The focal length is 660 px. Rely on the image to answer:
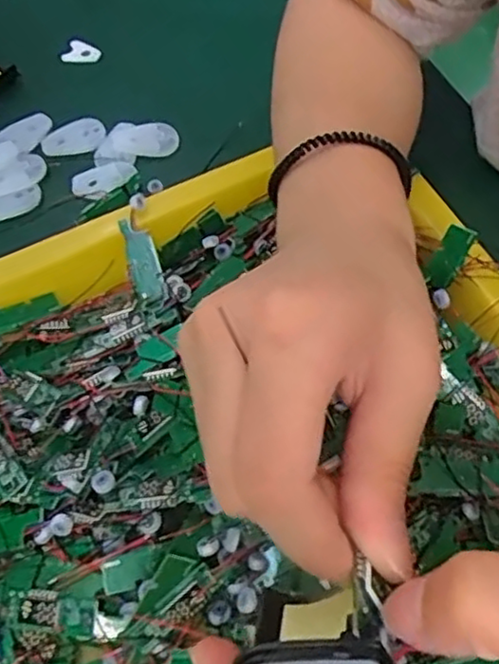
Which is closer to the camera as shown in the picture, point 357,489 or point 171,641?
point 357,489

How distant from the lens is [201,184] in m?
0.316

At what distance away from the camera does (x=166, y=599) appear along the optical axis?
241 mm

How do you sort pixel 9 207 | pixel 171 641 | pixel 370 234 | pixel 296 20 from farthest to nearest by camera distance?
pixel 9 207 > pixel 296 20 > pixel 171 641 > pixel 370 234

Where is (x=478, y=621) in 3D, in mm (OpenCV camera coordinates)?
(44, 56, 132)

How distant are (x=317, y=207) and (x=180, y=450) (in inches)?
4.15

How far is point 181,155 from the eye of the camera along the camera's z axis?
1.199ft

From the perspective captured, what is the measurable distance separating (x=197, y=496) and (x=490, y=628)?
0.131 m

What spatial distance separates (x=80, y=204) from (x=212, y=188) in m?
0.077

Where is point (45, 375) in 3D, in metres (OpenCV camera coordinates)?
(-0.086, 0.017, 0.287)

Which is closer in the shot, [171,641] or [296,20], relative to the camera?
[171,641]

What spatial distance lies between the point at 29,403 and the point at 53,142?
16.8cm

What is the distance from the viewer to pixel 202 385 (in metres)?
0.172

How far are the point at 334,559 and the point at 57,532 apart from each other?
0.133 m

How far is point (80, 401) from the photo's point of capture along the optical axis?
282mm

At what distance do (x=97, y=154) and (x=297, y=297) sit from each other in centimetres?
24.7

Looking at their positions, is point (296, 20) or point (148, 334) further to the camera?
point (296, 20)

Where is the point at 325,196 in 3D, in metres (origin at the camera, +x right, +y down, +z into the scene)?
(0.027, -0.048, 0.228)

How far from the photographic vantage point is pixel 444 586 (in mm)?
141

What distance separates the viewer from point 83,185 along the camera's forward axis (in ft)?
1.171

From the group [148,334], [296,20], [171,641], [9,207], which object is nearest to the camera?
[171,641]

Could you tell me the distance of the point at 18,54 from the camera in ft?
2.457

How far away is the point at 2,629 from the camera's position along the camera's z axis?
0.252 metres
